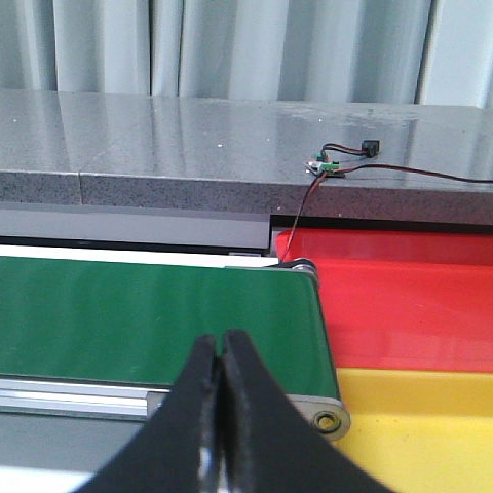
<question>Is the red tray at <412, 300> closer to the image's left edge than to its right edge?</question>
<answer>no</answer>
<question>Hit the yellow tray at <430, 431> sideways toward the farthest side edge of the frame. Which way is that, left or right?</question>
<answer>left</answer>
